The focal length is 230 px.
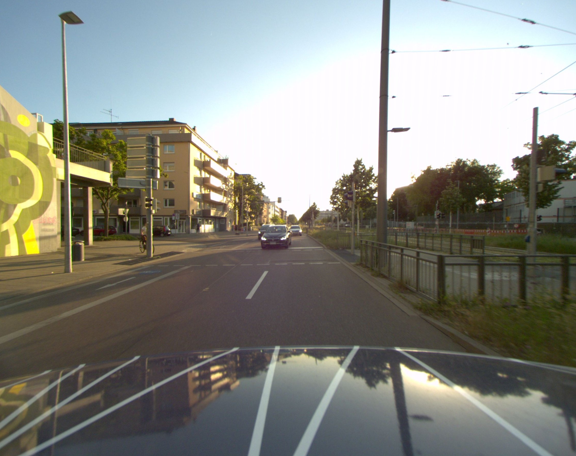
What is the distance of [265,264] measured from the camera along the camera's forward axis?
9.88 meters

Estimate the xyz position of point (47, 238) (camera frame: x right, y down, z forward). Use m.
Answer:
(-12.77, 0.56, 11.78)

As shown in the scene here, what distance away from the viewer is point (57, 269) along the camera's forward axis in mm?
8595

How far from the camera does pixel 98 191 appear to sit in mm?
20109

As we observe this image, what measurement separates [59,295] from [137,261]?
218 inches

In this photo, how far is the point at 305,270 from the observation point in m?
8.49

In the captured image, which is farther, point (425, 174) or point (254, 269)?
point (425, 174)

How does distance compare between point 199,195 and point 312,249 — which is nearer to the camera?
point 312,249

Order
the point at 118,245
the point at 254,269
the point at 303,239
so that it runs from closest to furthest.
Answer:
1. the point at 254,269
2. the point at 118,245
3. the point at 303,239

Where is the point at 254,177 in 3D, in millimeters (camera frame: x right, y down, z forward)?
(-8276, -12004, 55361)

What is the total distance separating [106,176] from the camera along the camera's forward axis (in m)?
16.3

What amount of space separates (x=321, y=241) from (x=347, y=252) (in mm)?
6113

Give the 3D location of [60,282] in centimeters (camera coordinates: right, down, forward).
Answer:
(-704, 168, 688)

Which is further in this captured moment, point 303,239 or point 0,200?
point 303,239

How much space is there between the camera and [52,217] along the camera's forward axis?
475 inches

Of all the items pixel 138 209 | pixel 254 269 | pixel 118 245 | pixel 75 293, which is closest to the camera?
pixel 75 293

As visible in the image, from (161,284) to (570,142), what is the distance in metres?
83.0

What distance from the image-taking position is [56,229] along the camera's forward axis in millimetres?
12275

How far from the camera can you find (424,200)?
78919mm

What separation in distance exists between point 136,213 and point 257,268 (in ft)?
112

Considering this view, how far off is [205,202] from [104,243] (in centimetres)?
2276

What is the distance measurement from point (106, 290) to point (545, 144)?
81.2m

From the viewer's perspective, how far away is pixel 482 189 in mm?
52389
